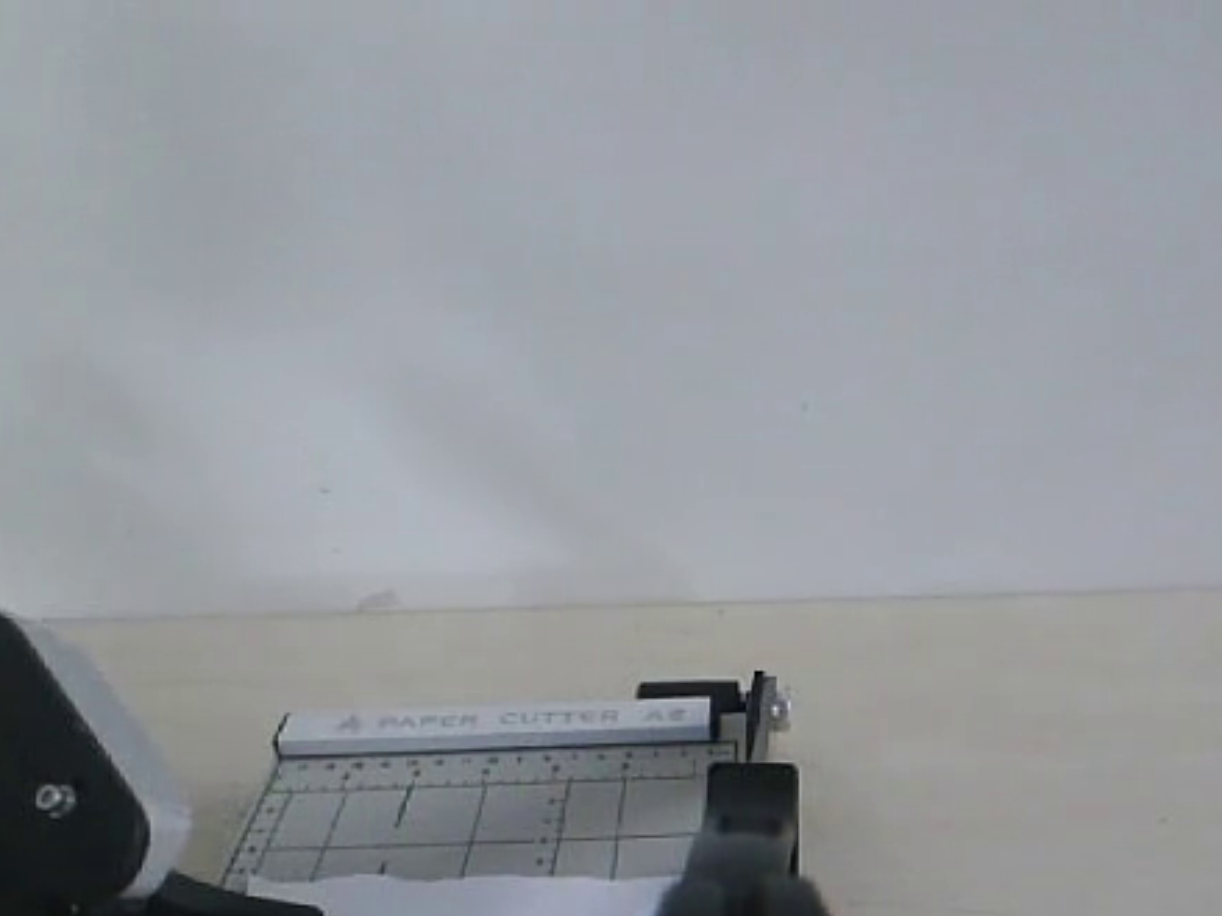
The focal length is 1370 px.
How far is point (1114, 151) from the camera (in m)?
0.531
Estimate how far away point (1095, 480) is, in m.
0.611
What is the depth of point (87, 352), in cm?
60.5
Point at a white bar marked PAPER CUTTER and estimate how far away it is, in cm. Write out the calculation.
Pixel: (499, 725)
Endpoints: (276, 736), (710, 720)
Apparent span = sqrt((710 - 276)^2 + (736 - 720)^2) = 434 px
Real span ≈ 16.1 cm
Depth = focal length * real span / apparent span = 1370 * 16.1 / 434 = 50.8 cm
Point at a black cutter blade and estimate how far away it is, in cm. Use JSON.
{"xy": [758, 728], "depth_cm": 50.8}
